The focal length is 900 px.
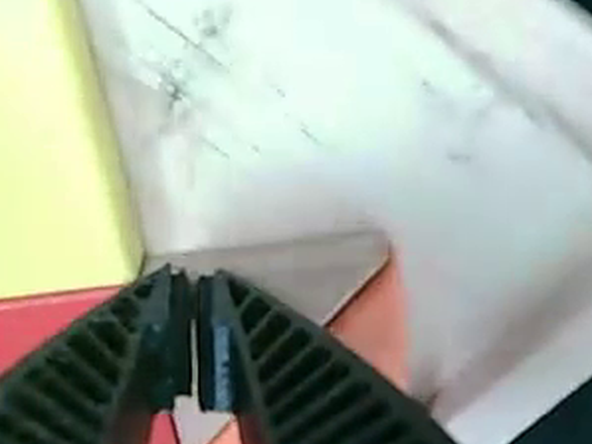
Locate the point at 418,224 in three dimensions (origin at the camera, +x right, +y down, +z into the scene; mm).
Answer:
(17, 0, 124)

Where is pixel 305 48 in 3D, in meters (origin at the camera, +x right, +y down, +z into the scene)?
(0.001, -0.022, 0.111)

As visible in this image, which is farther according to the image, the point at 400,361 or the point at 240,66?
the point at 400,361

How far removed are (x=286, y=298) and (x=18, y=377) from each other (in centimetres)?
3.9

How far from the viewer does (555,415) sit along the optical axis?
0.469ft

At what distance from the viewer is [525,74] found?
0.112m

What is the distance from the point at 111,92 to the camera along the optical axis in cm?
11.4

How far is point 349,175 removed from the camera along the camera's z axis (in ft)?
0.394

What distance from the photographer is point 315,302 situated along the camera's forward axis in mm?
127

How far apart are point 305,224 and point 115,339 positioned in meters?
0.030

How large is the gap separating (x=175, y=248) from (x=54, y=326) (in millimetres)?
20

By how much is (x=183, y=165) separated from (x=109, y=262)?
17 millimetres

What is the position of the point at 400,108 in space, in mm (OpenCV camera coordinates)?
(13, -15, 115)

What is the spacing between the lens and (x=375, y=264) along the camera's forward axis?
0.124 metres

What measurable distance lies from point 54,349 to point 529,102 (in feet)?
0.218

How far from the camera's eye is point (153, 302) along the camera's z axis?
117 millimetres

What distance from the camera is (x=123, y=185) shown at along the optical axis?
0.398ft

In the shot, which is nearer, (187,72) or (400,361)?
(187,72)

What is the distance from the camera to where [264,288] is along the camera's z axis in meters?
0.126

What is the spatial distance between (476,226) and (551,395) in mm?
30

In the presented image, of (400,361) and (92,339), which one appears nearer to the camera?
(92,339)
